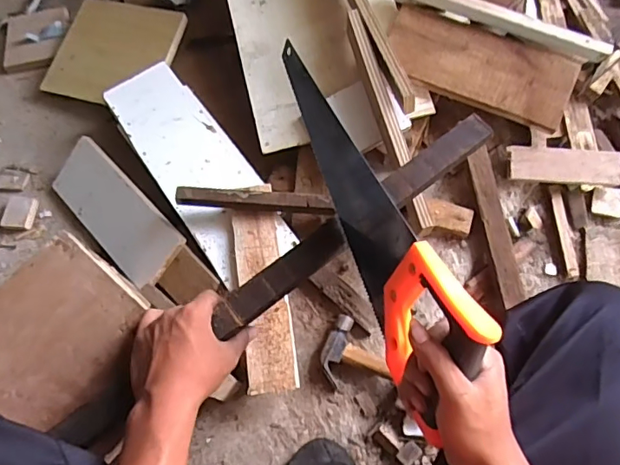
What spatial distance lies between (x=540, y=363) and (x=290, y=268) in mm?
248

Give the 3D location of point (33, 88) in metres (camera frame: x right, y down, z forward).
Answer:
(-0.503, -0.261, 0.930)

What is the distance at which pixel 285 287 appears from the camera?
0.501 m

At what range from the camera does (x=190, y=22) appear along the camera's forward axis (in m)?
0.921

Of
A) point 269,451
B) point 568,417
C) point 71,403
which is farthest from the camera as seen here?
point 269,451

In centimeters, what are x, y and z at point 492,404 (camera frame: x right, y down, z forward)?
(13.3, 12.6, 37.4)

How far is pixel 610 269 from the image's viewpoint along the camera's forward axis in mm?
748

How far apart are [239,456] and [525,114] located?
62.5 cm

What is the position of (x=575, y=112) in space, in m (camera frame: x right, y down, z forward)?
(0.420, -0.190, 0.809)

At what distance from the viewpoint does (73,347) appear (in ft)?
1.694

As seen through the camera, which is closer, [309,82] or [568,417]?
[568,417]

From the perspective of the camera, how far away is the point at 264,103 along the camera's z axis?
79.3 cm

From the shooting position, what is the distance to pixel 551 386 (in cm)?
44.6

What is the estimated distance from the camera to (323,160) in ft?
1.771

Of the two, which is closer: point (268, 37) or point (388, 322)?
point (388, 322)

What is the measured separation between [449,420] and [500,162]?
0.524 metres

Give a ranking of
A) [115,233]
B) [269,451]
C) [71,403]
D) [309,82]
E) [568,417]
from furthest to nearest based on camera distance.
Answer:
[115,233]
[269,451]
[309,82]
[71,403]
[568,417]

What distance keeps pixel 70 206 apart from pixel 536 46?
777mm

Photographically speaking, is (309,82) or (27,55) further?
(27,55)

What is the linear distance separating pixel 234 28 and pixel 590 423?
729mm

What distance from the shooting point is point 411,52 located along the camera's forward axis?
787 millimetres

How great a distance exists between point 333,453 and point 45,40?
2.904 feet

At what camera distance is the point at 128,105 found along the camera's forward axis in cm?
81.9
